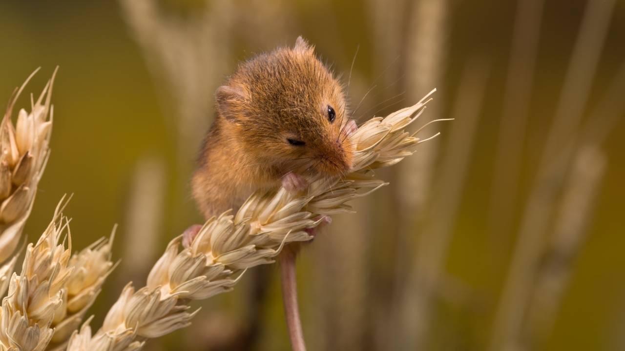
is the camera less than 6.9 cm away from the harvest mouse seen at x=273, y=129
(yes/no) No
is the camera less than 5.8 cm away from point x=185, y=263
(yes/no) No
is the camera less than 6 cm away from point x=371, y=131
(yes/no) No
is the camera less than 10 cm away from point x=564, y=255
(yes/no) No
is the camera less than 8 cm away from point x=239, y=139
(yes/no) No
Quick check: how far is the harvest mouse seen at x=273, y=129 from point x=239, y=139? Around 1.0 cm
